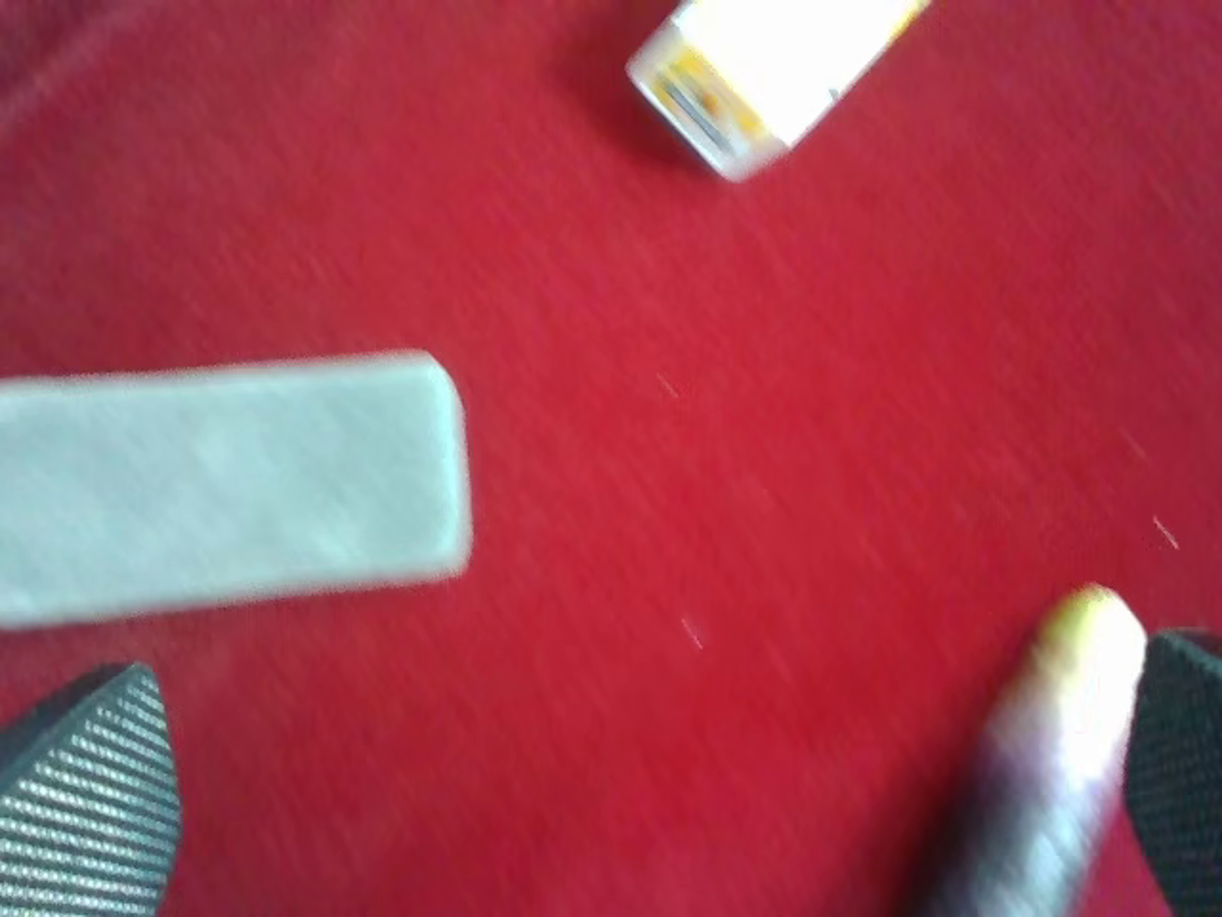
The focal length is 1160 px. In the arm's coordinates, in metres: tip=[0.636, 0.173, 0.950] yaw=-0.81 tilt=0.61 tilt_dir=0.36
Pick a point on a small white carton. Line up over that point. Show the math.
Small white carton: pixel (762, 77)
Spot straight below the gripper: (429, 676)
Gap right in the picture ≈ 0.083 m
Gap up in the picture ≈ 0.156 m
Picture right, in the arm's axes = (cos(yaw), sin(yaw)) = (cos(-0.81), sin(-0.81)) = (0.689, -0.724)
Picture up, in the arm's axes = (-sin(yaw), cos(yaw)) = (0.724, 0.689)
Move = gap right · picture right + gap up · picture up = 0.083 · (0.689, -0.724) + 0.156 · (0.724, 0.689) = (0.170, 0.047) m
Goal = tip + move = (0.636, 0.173) + (0.170, 0.047) = (0.806, 0.220) m
Length of the move = √(0.170² + 0.047²) = 0.176 m
Already lined up (within 0.02 m)? 0.176 ≥ 0.02, so no
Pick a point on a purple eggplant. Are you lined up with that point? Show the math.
Purple eggplant: pixel (1039, 784)
Spot straight below the gripper: (429, 676)
Gap right in the picture ≈ 0.171 m
Gap up in the picture ≈ -0.036 m
Picture right, in the arm's axes = (cos(yaw), sin(yaw)) = (cos(-0.81), sin(-0.81)) = (0.689, -0.724)
Picture up, in the arm's axes = (-sin(yaw), cos(yaw)) = (0.724, 0.689)
Move = gap right · picture right + gap up · picture up = 0.171 · (0.689, -0.724) + (-0.036) · (0.724, 0.689) = (0.092, -0.149) m
Goal = tip + move = (0.636, 0.173) + (0.092, -0.149) = (0.728, 0.024) m
Length of the move = √(0.092² + (-0.149)²) = 0.175 m
Lined up (within 0.02 m)? 0.175 ≥ 0.02, so no
